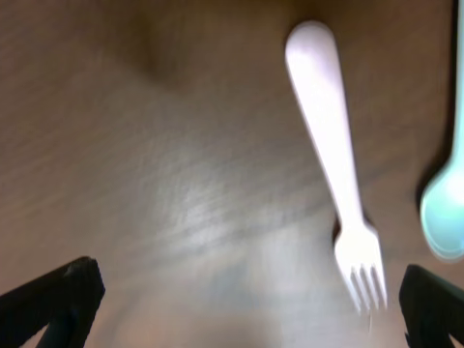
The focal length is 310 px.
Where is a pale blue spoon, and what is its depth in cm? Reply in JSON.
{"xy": [454, 193], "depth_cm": 16.3}
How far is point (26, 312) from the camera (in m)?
0.065
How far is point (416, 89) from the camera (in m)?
0.150
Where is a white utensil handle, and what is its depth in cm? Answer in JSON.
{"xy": [312, 62], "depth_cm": 14.1}
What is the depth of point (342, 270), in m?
0.190
